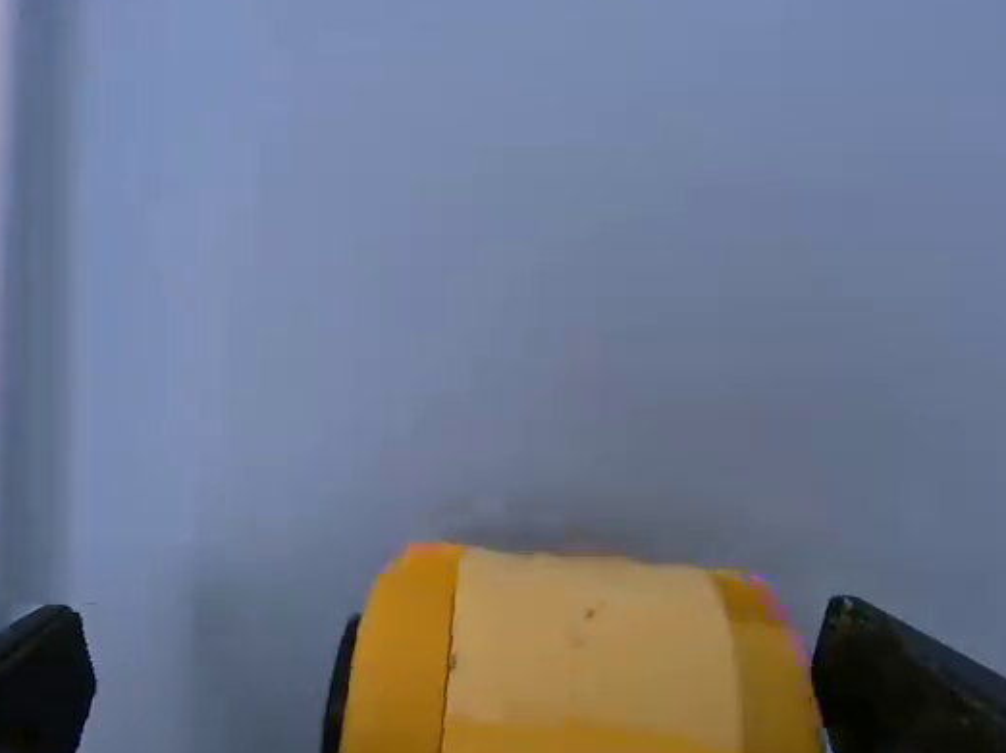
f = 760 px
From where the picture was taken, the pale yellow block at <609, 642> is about 8.1 cm away.
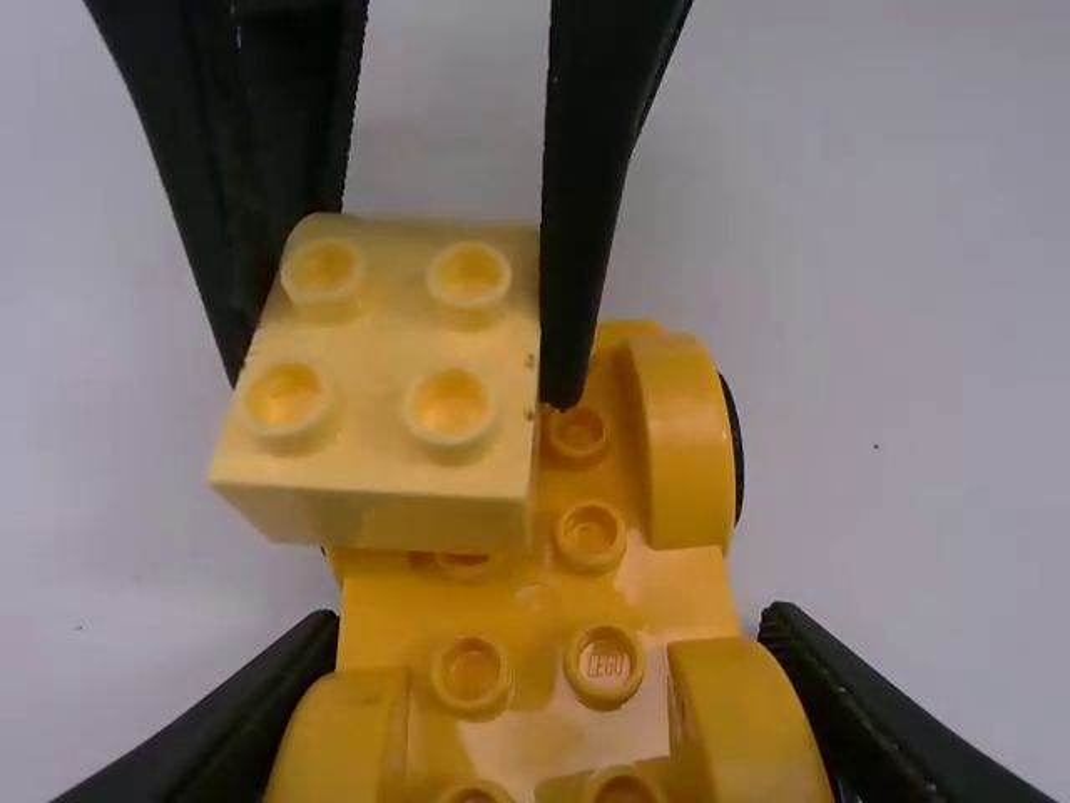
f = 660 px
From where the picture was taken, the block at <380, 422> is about 6.9 cm away.
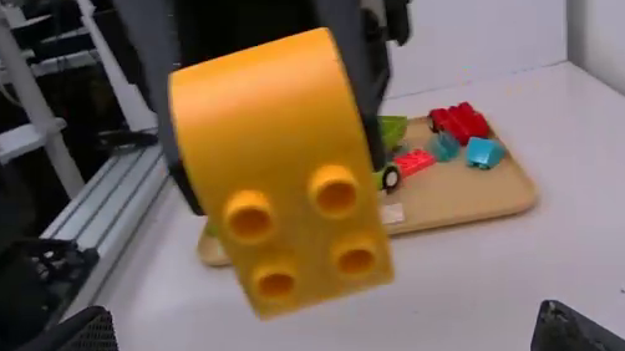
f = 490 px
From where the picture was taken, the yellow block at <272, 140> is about 8.5 cm away.
